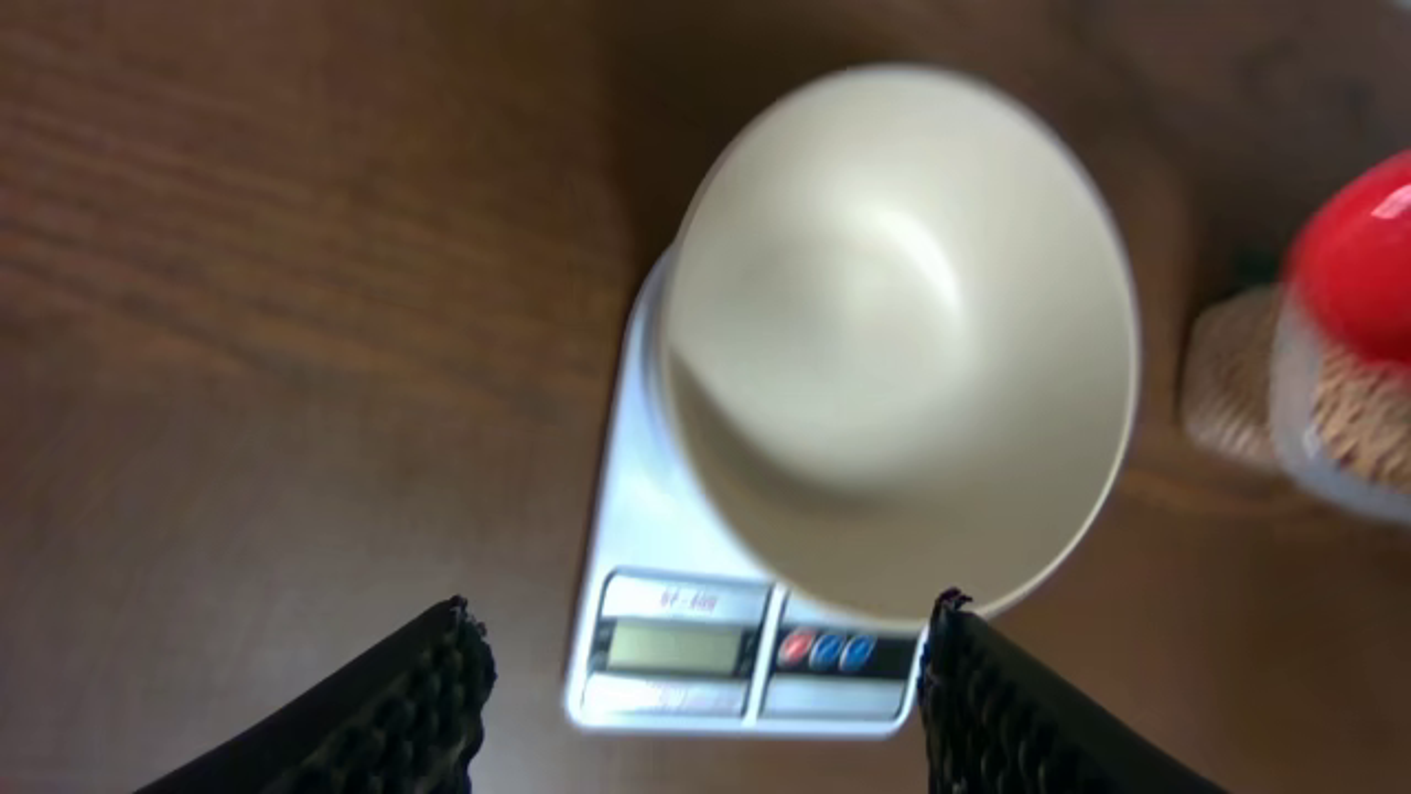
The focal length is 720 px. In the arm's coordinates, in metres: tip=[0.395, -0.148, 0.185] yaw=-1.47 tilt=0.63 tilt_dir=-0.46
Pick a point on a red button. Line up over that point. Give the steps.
Red button: at (796, 642)
Spot straight below the gripper: (524, 512)
Gap right in the image ~ 0.107 m
Gap up in the image ~ -0.053 m
Image right, in the arm's axes = (cos(yaw), sin(yaw)) = (cos(-1.47), sin(-1.47)) = (0.101, -0.995)
Image up, in the arm's axes = (-sin(yaw), cos(yaw)) = (0.995, 0.101)
Move = gap right * image right + gap up * image up = 0.107 * (0.101, -0.995) + (-0.053) * (0.995, 0.101) = (-0.042, -0.112) m
Target = tip + move = (0.395, -0.148) + (-0.042, -0.112) = (0.353, -0.260) m
Distance to move = sqrt((-0.042)**2 + (-0.112)**2) = 0.120 m
Lined up already (within 0.02 m)? 0.120 >= 0.02, so no
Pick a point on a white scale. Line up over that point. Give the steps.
White scale: at (708, 653)
Spot straight below the gripper: (524, 512)
Gap right in the image ~ 0.070 m
Gap up in the image ~ -0.055 m
Image right, in the arm's axes = (cos(yaw), sin(yaw)) = (cos(-1.47), sin(-1.47)) = (0.101, -0.995)
Image up, in the arm's axes = (-sin(yaw), cos(yaw)) = (0.995, 0.101)
Move = gap right * image right + gap up * image up = 0.070 * (0.101, -0.995) + (-0.055) * (0.995, 0.101) = (-0.048, -0.075) m
Target = tip + move = (0.395, -0.148) + (-0.048, -0.075) = (0.347, -0.223) m
Distance to move = sqrt((-0.048)**2 + (-0.075)**2) = 0.089 m
Lined up already (within 0.02 m)? 0.089 >= 0.02, so no
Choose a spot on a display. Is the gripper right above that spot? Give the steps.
Display: at (653, 647)
Spot straight below the gripper: (524, 512)
Gap right in the image ~ 0.047 m
Gap up in the image ~ -0.051 m
Image right, in the arm's axes = (cos(yaw), sin(yaw)) = (cos(-1.47), sin(-1.47)) = (0.101, -0.995)
Image up, in the arm's axes = (-sin(yaw), cos(yaw)) = (0.995, 0.101)
Move = gap right * image right + gap up * image up = 0.047 * (0.101, -0.995) + (-0.051) * (0.995, 0.101) = (-0.046, -0.052) m
Target = tip + move = (0.395, -0.148) + (-0.046, -0.052) = (0.349, -0.200) m
Distance to move = sqrt((-0.046)**2 + (-0.052)**2) = 0.069 m
Lined up (within 0.02 m)? 0.069 >= 0.02, so no
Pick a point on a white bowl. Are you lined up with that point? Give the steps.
White bowl: at (898, 329)
Spot straight below the gripper: (524, 512)
Gap right in the image ~ 0.135 m
Gap up in the image ~ 0.073 m
Image right, in the arm's axes = (cos(yaw), sin(yaw)) = (cos(-1.47), sin(-1.47)) = (0.101, -0.995)
Image up, in the arm's axes = (-sin(yaw), cos(yaw)) = (0.995, 0.101)
Move = gap right * image right + gap up * image up = 0.135 * (0.101, -0.995) + 0.073 * (0.995, 0.101) = (0.086, -0.127) m
Target = tip + move = (0.395, -0.148) + (0.086, -0.127) = (0.481, -0.275) m
Distance to move = sqrt(0.086**2 + (-0.127)**2) = 0.153 m
Lined up (within 0.02 m)? 0.153 >= 0.02, so no
